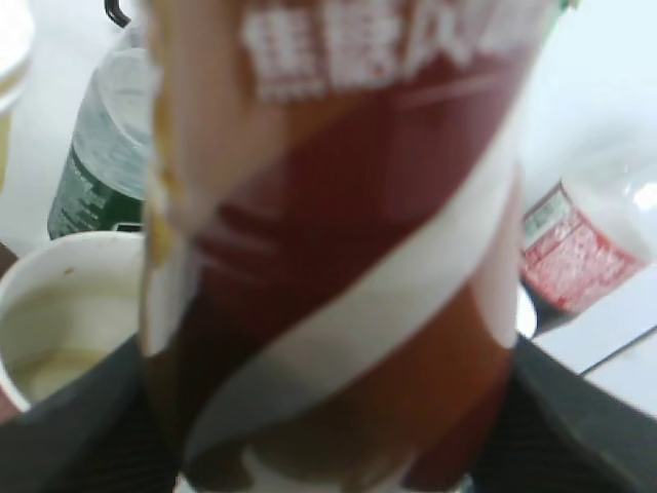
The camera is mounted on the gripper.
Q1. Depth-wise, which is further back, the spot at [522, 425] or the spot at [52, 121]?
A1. the spot at [52, 121]

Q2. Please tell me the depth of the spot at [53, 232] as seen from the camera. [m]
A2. ~0.232 m

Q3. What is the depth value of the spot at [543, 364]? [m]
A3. ~0.087 m

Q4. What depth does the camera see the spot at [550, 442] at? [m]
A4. ~0.070 m

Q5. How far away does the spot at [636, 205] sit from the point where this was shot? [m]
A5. ~0.246 m

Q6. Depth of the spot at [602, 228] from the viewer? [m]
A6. ~0.247 m

